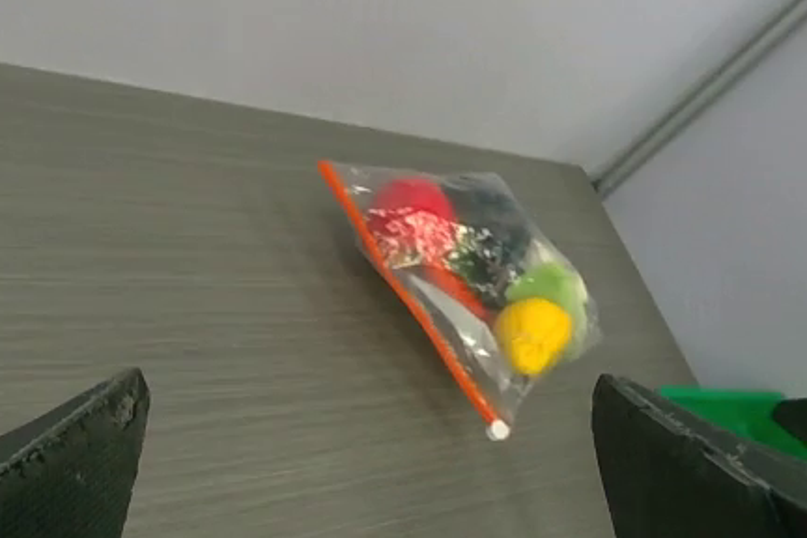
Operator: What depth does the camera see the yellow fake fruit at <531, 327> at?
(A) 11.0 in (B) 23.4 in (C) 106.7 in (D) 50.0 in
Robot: (B) 23.4 in
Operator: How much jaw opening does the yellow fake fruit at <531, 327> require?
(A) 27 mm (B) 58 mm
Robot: (B) 58 mm
